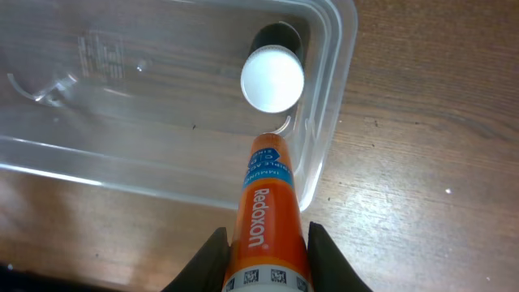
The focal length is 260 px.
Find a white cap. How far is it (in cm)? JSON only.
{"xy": [272, 74], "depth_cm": 11.9}
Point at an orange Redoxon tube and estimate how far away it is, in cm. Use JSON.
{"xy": [268, 268], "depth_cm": 7.2}
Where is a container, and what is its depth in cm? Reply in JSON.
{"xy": [128, 117], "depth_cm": 26.5}
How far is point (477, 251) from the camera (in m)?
0.282
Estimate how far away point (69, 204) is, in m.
0.326
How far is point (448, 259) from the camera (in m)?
0.290
